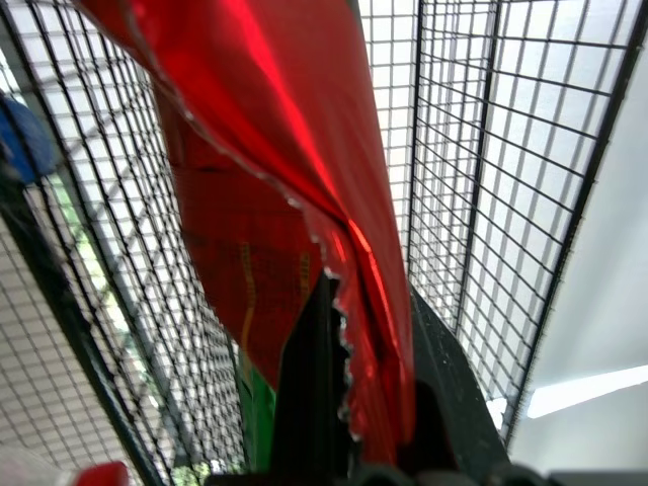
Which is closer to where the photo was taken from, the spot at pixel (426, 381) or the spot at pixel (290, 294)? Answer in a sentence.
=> The spot at pixel (426, 381) is closer to the camera.
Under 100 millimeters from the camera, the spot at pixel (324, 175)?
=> yep
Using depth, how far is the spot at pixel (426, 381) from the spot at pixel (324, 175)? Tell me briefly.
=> Best guess: 39 millimeters.
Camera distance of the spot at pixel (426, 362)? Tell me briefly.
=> About 69 millimeters.
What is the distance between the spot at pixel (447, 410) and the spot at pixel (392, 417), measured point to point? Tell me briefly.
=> Roughly 10 millimeters.
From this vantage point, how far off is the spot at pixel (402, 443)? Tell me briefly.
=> Close to 69 millimeters.
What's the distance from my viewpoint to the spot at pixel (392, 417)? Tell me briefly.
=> 69 millimeters, roughly.
